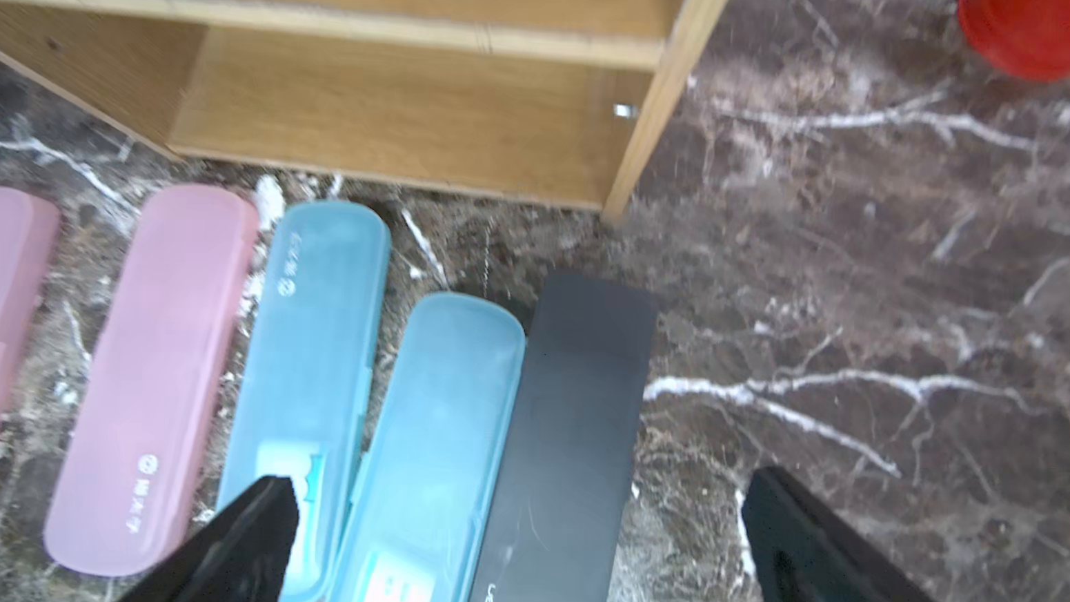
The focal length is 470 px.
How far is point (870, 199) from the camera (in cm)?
30.4
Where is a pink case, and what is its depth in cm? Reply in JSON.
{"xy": [119, 510], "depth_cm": 26.6}
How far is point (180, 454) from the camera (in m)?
0.273
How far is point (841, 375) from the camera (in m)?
0.279
